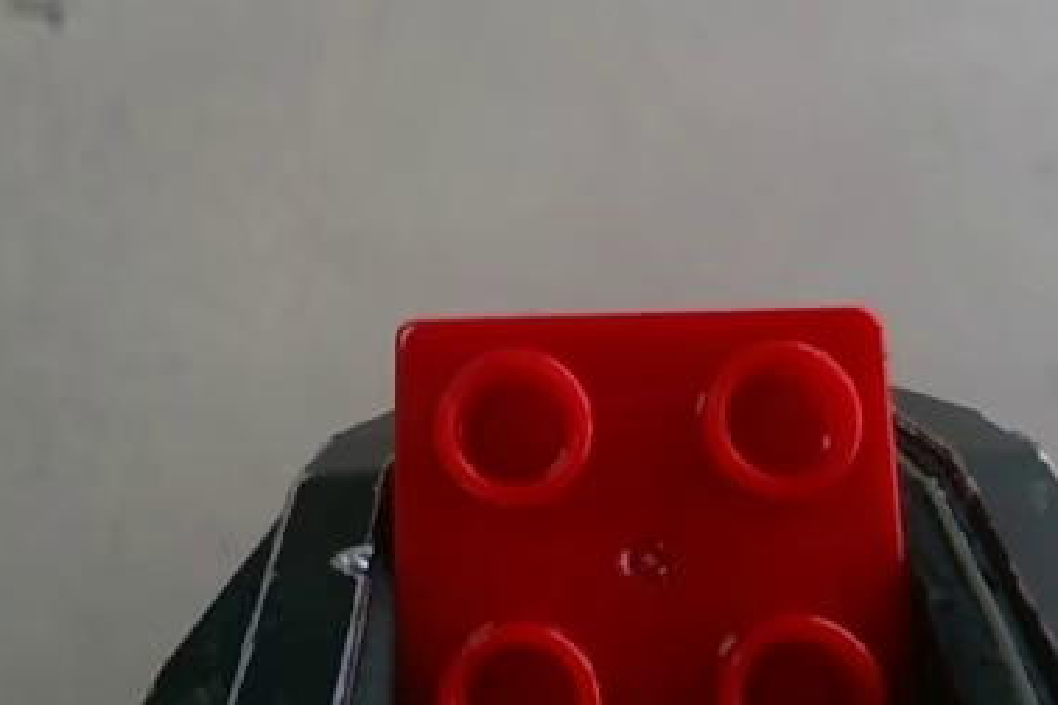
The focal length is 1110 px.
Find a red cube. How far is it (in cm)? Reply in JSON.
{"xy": [653, 630], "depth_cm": 6.8}
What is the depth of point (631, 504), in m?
0.07
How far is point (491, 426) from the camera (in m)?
0.07
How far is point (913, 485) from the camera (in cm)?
7.4
